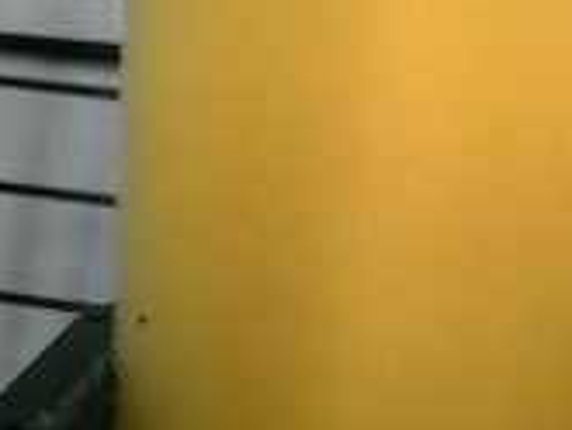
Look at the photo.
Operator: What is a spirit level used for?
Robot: It is used to check whether a surface is perfectly horizontal or vertical.
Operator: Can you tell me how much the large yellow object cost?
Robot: No, I can't tell its price from what I see.
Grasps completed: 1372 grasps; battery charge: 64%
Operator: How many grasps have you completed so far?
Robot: 1372 grasps.
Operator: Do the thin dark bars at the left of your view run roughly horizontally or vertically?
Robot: Roughly horizontally.
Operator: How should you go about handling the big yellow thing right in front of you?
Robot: Back up for a better view, then touch it gently.
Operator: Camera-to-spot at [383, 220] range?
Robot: 7.2 centimeters.
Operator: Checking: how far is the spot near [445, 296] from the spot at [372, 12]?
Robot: 2.8 centimeters.
